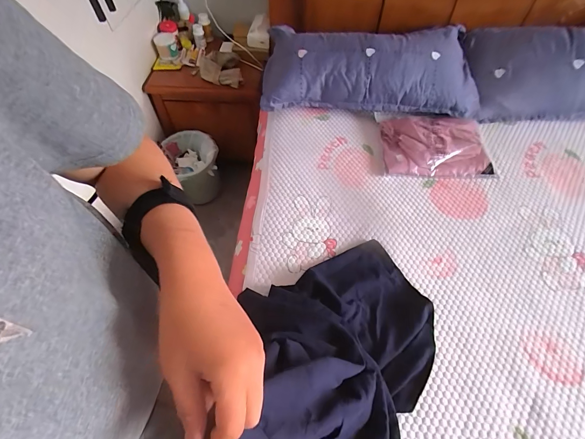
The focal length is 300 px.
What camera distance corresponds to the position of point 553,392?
2.003 feet

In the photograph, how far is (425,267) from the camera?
77.0 centimetres

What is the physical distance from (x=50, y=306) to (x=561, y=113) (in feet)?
4.502

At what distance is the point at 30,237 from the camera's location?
0.488 feet

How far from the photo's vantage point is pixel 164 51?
1.261 m

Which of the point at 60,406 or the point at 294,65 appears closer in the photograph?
the point at 60,406

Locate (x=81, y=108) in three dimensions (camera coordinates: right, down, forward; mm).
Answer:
(-141, -74, 198)

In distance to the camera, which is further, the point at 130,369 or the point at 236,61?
the point at 236,61

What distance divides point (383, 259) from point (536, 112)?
0.771 meters

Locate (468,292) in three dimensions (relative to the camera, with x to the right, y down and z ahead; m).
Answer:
(0.426, 0.175, 0.735)

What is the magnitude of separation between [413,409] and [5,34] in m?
0.739

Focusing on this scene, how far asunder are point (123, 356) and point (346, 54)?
3.248 ft

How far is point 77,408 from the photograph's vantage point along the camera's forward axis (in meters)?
0.169

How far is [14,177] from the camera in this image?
5.95 inches

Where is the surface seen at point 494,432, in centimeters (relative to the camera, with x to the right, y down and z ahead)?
(38.0, 40.2, 57.5)

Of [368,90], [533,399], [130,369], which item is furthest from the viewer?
[368,90]

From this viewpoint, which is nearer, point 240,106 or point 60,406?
point 60,406

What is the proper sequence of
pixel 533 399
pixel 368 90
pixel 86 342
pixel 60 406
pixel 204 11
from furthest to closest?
pixel 204 11 > pixel 368 90 > pixel 533 399 > pixel 86 342 > pixel 60 406

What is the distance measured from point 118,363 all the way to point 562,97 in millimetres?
1345

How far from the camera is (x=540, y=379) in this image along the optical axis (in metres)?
0.625

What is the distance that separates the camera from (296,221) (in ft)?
2.708

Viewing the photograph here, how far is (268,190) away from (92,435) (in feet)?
2.419

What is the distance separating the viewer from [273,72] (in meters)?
0.997
